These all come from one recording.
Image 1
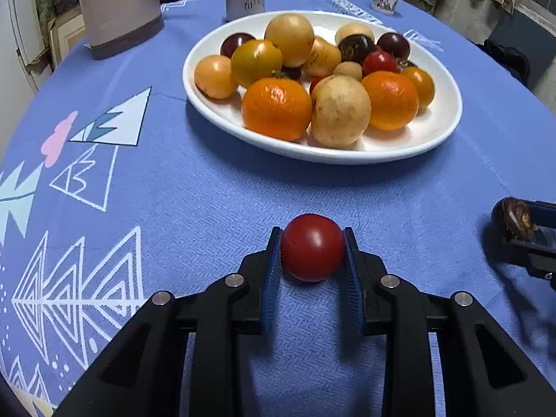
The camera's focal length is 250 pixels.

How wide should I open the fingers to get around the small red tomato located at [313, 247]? 29 mm
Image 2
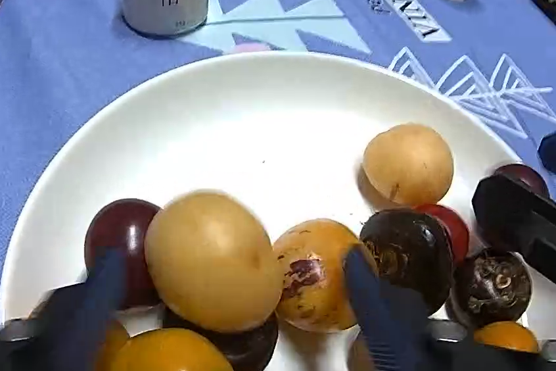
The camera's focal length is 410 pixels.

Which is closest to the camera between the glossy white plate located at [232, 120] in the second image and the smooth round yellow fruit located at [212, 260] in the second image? the smooth round yellow fruit
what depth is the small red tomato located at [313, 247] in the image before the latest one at 100 mm
